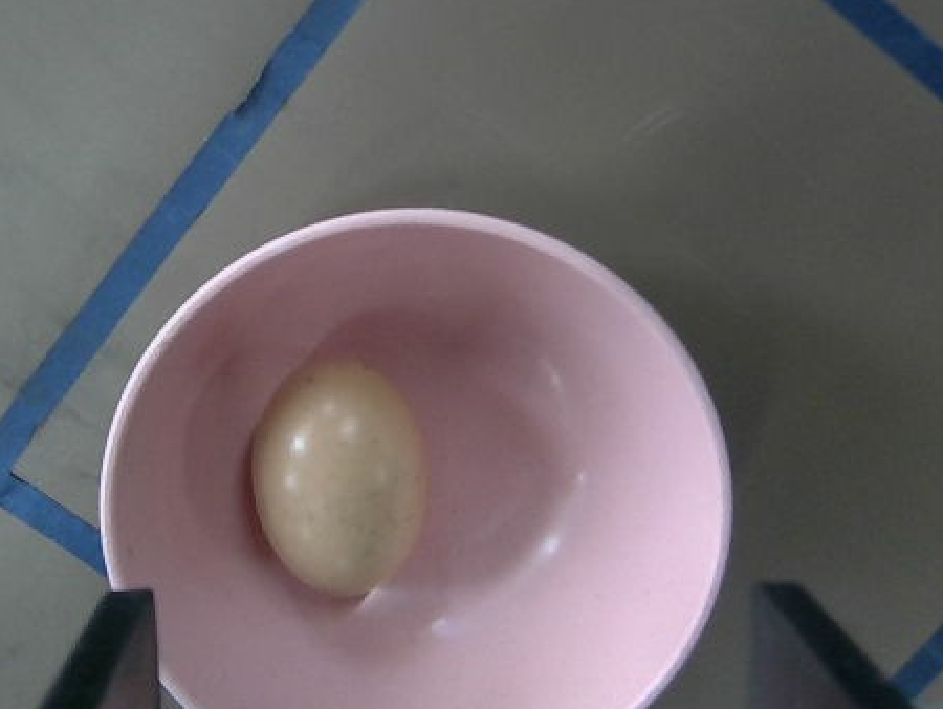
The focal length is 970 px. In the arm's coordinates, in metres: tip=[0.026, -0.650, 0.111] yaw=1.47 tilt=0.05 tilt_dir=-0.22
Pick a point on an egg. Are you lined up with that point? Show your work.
Egg: at (338, 475)
Spot straight below the gripper: (420, 434)
Offset right in the image ~ -0.020 m
Offset up in the image ~ -0.006 m
Image right, in the arm's axes = (cos(yaw), sin(yaw)) = (cos(1.47), sin(1.47)) = (0.101, 0.995)
Image up, in the arm's axes = (-sin(yaw), cos(yaw)) = (-0.995, 0.101)
Move = offset right * image right + offset up * image up = -0.020 * (0.101, 0.995) + (-0.006) * (-0.995, 0.101) = (0.004, -0.021) m
Goal = tip + move = (0.026, -0.650) + (0.004, -0.021) = (0.030, -0.671) m
Distance to move = sqrt(0.004**2 + (-0.021)**2) = 0.021 m
Lined up (within 0.02 m)? 0.021 >= 0.02, so no
